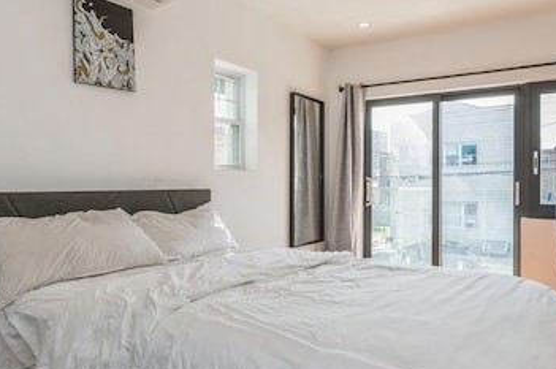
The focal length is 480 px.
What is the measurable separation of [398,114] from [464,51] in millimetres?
862

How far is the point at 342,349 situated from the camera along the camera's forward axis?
126cm

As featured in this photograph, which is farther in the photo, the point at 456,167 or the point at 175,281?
the point at 456,167

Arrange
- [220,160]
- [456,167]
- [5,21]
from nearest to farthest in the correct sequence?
[5,21] → [220,160] → [456,167]

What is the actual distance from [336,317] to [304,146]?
11.5 ft

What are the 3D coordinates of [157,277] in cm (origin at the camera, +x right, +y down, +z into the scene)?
(-50, 39, 195)

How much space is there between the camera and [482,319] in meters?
1.59

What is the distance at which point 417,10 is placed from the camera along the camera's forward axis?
4252 mm

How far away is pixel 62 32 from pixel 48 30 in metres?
0.09

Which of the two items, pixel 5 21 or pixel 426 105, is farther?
pixel 426 105

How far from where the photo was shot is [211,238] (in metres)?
2.86

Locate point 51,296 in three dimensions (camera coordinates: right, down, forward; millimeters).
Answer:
(-868, 430, 1773)

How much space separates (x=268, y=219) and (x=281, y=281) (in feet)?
7.53

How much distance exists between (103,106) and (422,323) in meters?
2.17

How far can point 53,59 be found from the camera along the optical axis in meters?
2.52

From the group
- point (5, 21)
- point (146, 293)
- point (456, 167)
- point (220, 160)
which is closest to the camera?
point (146, 293)

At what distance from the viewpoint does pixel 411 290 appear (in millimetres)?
1978

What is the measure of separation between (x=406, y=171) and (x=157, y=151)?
291 centimetres

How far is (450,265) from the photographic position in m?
4.89

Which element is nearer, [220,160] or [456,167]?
[220,160]

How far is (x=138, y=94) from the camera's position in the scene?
10.0 feet

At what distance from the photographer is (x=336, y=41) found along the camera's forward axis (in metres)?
5.13

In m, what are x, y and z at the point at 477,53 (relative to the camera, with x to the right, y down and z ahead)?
(1.82, -1.20, 4.64)
